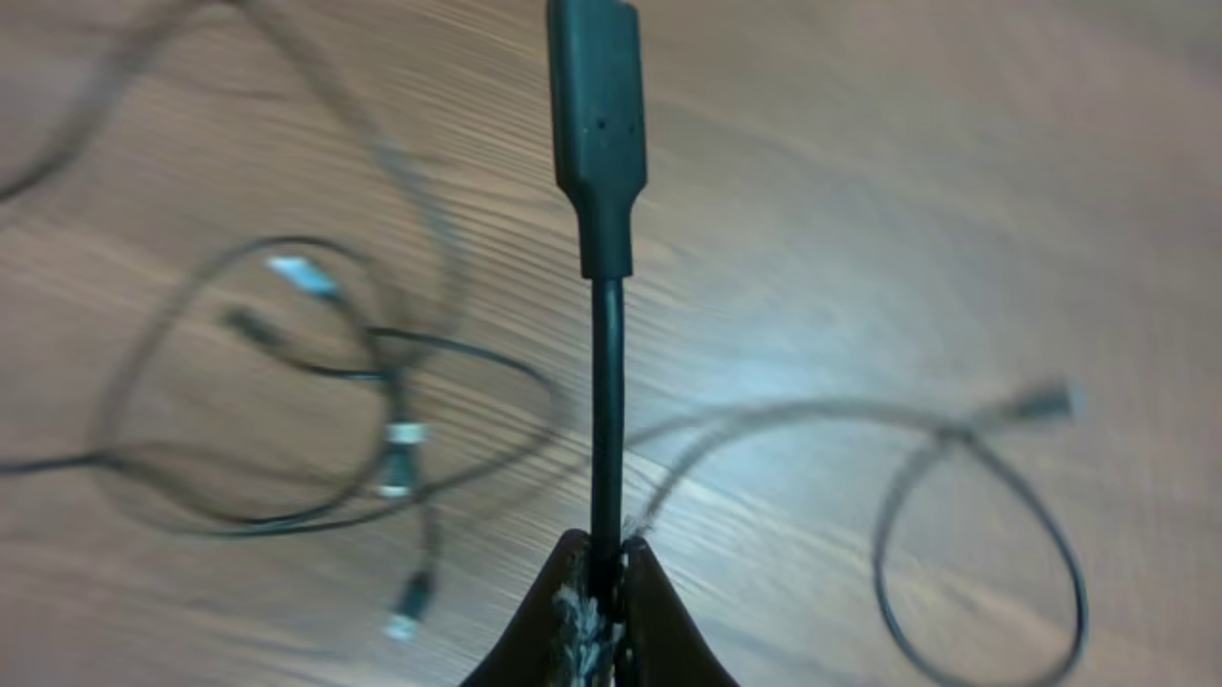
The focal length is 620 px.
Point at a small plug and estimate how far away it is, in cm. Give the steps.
Pixel: (417, 590)
Endpoints: (395, 638), (428, 572)
Span in the image = sqrt((428 - 395)^2 + (638 - 572)^2) = 74 px
True span ≈ 4.1 cm
Distance from the camera = focal length * true span / span in the image = 620 * 4.1 / 74 = 34.4 cm
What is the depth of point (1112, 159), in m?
0.397
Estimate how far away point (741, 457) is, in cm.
36.4
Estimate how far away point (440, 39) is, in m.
0.383
